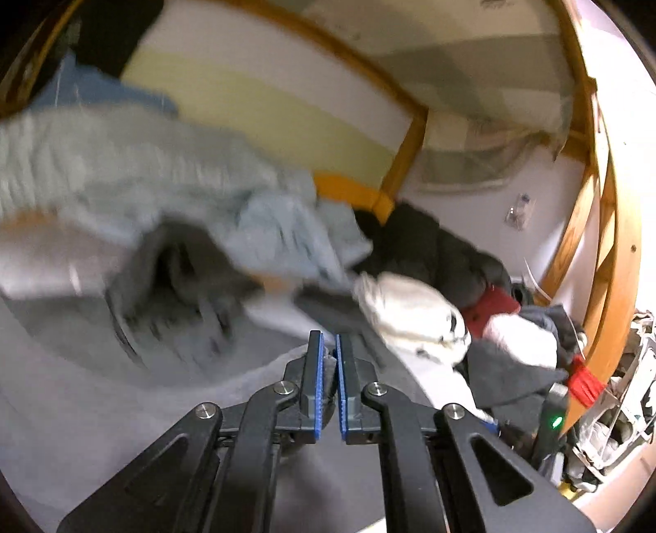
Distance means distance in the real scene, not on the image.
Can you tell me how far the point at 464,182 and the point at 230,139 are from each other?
982mm

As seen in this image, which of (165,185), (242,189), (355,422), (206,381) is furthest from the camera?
(242,189)

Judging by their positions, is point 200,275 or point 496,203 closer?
point 200,275

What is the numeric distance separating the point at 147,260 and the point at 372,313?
1.378 ft

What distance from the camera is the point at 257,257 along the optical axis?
0.558m

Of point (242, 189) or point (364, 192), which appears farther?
point (364, 192)

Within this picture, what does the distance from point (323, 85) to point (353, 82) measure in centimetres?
17.1

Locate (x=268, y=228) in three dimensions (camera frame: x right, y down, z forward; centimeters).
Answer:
(-15.1, -9.7, 62.6)

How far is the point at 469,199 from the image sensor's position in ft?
3.376

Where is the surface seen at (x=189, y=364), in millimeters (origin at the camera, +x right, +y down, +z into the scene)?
(-164, 114, 249)

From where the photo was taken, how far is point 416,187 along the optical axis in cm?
129.6

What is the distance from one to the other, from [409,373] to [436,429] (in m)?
0.323

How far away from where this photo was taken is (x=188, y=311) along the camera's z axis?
32.8 cm

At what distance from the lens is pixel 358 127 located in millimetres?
1144

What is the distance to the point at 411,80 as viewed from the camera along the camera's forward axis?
0.878 m

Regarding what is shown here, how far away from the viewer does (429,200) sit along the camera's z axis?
121.6 cm

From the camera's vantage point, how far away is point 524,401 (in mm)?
341

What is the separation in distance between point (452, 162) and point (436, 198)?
219 mm

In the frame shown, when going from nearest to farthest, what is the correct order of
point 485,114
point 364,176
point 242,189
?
point 242,189
point 485,114
point 364,176

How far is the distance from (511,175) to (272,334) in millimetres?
1120

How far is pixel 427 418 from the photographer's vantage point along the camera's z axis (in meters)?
0.066

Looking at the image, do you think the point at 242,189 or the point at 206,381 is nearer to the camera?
the point at 206,381

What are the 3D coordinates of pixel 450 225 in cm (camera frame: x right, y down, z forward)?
(59.3, -20.3, 110.9)
